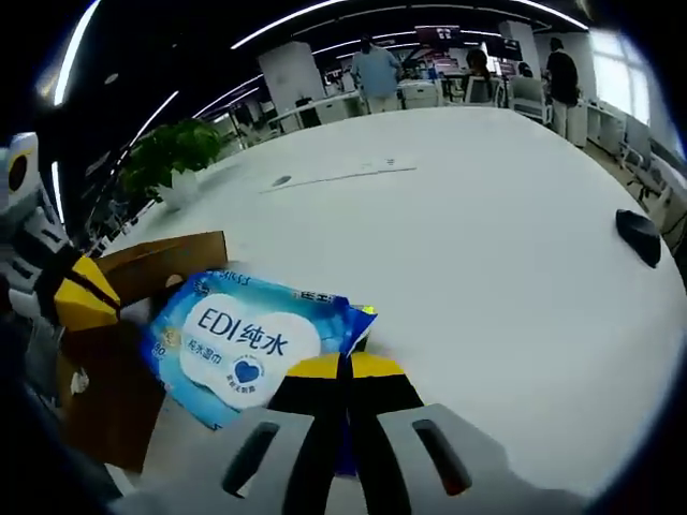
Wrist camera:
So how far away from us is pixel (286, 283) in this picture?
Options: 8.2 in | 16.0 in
8.2 in
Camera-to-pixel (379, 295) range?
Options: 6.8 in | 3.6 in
6.8 in
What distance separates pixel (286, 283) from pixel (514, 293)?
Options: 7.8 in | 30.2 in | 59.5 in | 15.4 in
7.8 in
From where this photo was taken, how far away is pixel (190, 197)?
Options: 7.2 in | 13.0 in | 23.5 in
23.5 in
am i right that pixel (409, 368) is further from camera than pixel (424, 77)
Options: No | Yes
No
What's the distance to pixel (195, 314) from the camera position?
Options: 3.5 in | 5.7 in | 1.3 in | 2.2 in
5.7 in
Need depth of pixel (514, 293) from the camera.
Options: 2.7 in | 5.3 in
5.3 in
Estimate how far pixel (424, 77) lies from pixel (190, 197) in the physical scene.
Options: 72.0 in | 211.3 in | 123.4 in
211.3 in
